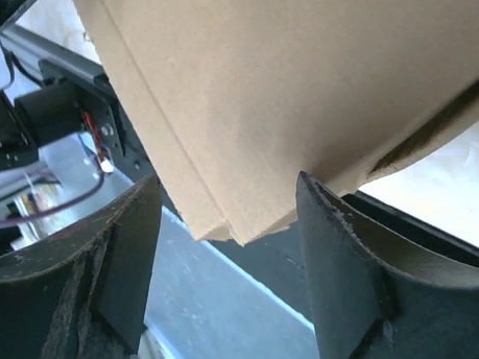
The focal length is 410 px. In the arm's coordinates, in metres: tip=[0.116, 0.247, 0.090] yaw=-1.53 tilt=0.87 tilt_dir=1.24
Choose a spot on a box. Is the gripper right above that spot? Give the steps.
Box: pixel (325, 23)
Where the gripper would land: (264, 160)
Error right in the image ≈ 0.010 m
Error up in the image ≈ 0.056 m
Image right, in the arm's axes = (cos(yaw), sin(yaw)) = (cos(-1.53), sin(-1.53)) = (0.041, -0.999)
Image up, in the arm's axes = (-sin(yaw), cos(yaw)) = (0.999, 0.041)
Move = error right * image right + error up * image up = 0.010 * (0.041, -0.999) + 0.056 * (0.999, 0.041) = (0.056, -0.008) m
Target = tip + move = (0.116, 0.247) + (0.056, -0.008) = (0.172, 0.239) m
Distance to move = sqrt(0.056^2 + (-0.008)^2) = 0.057 m
Lined up (within 0.02 m)? 0.057 >= 0.02, so no
